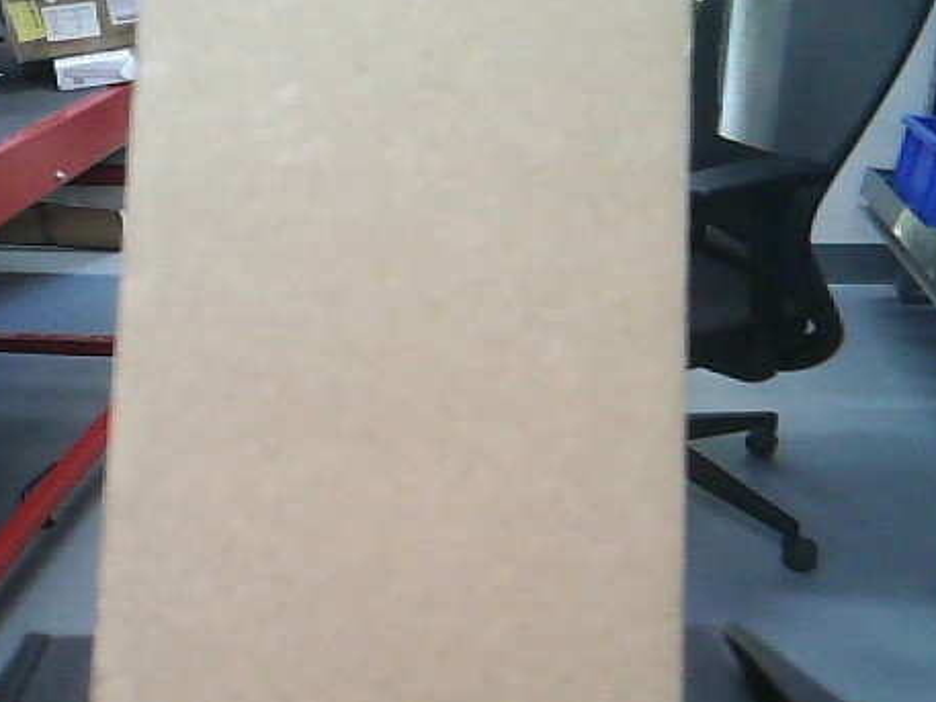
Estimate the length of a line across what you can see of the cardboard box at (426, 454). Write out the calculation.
True span ≈ 4.6 cm
Endpoints: (108, 451), (682, 458)
Span in pixels = √((682 - 108)² + (458 - 451)²) = 574 px
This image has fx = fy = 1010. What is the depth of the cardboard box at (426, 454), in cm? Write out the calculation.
Depth = focal length × true span / span in pixels = 1010 × 4.6 / 574 = 8.1 cm
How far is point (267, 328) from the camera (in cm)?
8.3
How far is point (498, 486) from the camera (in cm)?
8.2
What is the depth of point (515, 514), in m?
0.082
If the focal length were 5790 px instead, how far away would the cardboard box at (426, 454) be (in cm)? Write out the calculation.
Depth = focal length × true span / span in pixels = 5790 × 4.6 / 574 = 46.4 cm
